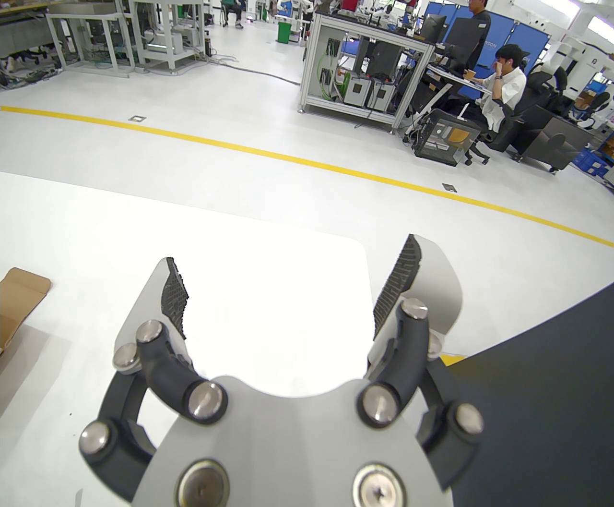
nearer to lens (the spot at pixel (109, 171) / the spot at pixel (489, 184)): spot at pixel (109, 171)
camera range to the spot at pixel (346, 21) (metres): 2.04
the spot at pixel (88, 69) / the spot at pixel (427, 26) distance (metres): 4.11
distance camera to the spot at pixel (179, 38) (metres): 2.88
